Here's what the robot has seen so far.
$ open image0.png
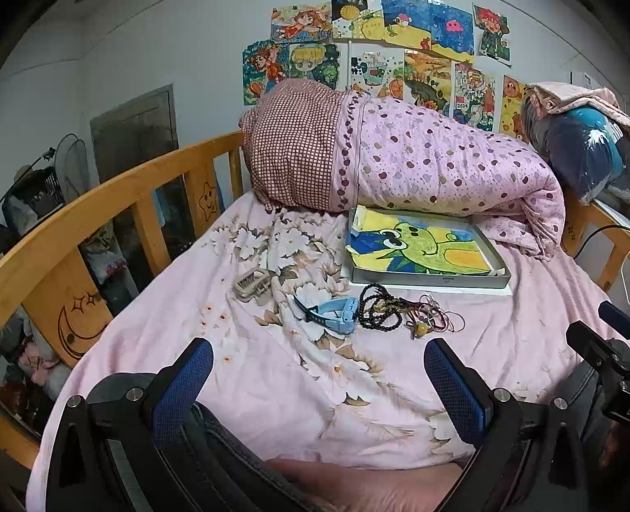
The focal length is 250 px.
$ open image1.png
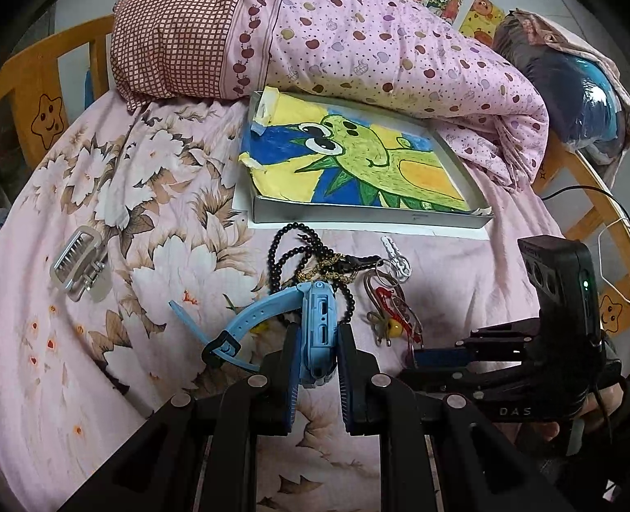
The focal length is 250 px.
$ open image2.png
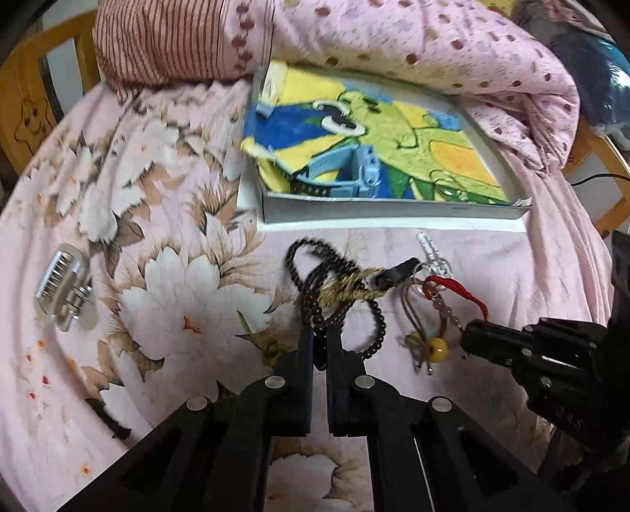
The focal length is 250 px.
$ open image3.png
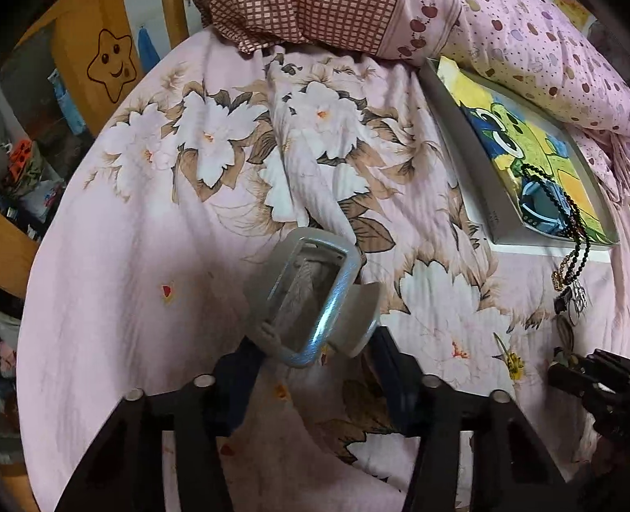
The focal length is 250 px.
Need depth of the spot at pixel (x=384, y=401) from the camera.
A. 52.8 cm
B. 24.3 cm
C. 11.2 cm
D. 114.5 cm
C.

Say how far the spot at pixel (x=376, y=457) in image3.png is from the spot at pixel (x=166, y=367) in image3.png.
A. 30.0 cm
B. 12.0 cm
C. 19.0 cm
B.

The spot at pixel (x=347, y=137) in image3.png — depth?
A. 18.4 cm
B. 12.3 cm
A.

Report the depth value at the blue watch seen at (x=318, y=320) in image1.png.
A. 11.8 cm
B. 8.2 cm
A.

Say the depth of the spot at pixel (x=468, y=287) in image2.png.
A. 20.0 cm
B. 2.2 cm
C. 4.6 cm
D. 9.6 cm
A.

